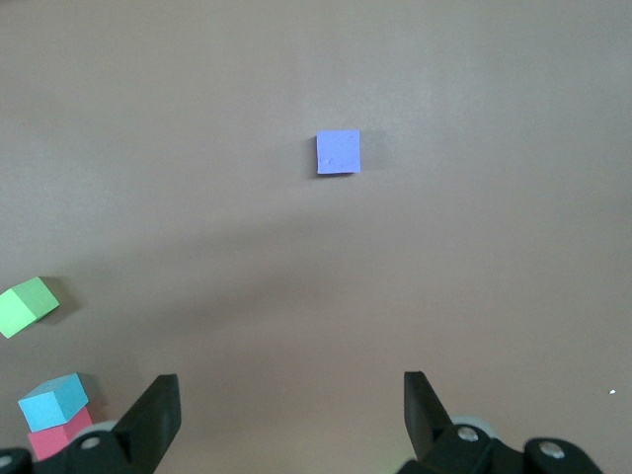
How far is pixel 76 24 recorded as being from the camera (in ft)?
1.85

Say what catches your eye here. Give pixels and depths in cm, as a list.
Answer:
- lone purple block (339, 153): 53.5 cm
- green block (27, 305): 57.8 cm

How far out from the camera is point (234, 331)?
0.65 m

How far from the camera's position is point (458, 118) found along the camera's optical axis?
0.58m

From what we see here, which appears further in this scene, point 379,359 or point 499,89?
point 379,359

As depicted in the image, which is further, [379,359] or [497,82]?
[379,359]

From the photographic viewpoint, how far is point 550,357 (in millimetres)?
653

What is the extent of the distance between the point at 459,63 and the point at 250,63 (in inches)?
12.38

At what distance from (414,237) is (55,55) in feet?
2.02

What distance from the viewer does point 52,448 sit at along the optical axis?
0.62m

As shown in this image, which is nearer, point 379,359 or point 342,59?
point 342,59

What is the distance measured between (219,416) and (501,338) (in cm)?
50.8

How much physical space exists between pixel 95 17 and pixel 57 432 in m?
0.66

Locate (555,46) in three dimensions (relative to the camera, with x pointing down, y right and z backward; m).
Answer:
(-0.286, 0.354, -0.565)

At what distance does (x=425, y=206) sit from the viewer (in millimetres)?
608

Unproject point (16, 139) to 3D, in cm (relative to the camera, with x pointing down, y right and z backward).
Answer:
(-15.5, -47.3, -59.3)

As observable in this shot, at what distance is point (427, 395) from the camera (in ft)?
0.42

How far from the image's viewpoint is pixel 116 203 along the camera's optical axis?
24.00 inches
